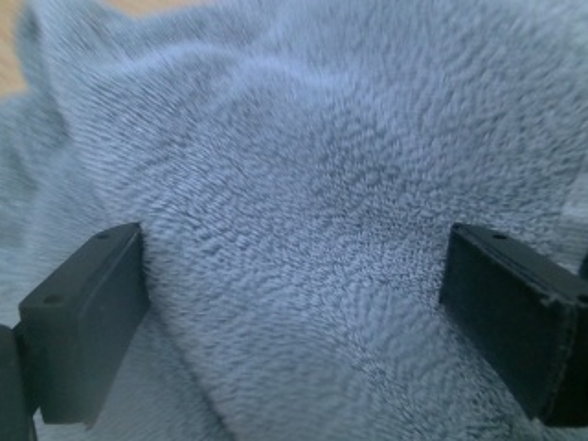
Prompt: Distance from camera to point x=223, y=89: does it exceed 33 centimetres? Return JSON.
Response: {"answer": false}

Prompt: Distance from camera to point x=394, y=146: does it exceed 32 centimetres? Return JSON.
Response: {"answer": false}

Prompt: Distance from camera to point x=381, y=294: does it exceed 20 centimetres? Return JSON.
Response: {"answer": false}

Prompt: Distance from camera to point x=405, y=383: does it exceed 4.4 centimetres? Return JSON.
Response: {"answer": true}

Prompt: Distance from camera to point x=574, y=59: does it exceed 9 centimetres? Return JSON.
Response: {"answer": true}

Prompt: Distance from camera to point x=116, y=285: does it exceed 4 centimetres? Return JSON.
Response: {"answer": true}

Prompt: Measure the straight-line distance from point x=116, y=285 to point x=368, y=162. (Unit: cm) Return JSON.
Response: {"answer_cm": 8.5}

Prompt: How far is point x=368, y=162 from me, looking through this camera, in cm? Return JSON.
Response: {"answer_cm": 13.2}

